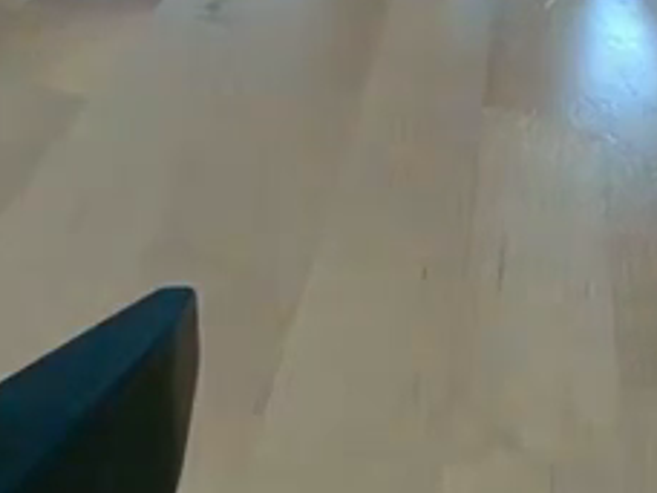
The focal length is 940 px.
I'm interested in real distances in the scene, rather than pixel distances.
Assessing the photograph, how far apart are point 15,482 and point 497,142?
303mm

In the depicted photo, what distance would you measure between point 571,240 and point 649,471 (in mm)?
90

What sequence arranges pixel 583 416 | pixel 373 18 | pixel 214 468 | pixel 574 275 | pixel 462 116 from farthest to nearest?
pixel 373 18 > pixel 462 116 > pixel 574 275 > pixel 583 416 > pixel 214 468

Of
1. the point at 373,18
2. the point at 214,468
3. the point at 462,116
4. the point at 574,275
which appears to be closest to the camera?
the point at 214,468

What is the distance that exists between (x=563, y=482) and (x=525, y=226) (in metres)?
0.101

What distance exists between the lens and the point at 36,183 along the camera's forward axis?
29.5 cm

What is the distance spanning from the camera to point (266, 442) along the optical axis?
23.7 centimetres

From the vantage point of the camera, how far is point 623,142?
366mm

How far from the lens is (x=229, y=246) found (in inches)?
11.32

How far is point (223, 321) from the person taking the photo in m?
0.264

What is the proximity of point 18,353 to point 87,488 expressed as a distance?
0.178m

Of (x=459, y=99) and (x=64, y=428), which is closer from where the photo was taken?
(x=64, y=428)

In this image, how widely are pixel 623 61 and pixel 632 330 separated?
0.175 metres

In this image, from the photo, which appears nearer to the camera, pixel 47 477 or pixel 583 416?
pixel 47 477

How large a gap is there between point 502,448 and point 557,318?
55 millimetres

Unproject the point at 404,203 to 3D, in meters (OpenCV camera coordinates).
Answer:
(0.026, -0.015, 0.316)

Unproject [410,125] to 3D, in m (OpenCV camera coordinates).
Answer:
(0.031, -0.046, 0.351)

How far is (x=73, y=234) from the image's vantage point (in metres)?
0.280

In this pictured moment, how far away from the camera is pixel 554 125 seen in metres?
0.367

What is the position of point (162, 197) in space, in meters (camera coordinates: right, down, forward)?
(-0.053, -0.016, 0.299)

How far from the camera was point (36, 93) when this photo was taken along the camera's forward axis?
1.080 ft

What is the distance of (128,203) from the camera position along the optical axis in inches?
11.62
